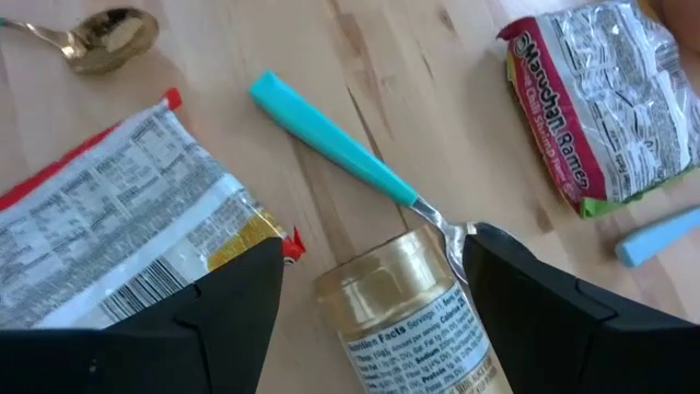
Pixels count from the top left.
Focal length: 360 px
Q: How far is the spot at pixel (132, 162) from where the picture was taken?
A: 16.2 cm.
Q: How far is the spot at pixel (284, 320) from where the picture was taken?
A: 18.1 cm.
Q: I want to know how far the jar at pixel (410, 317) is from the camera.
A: 13.4 cm.
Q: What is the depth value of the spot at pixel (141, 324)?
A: 5.9 cm.
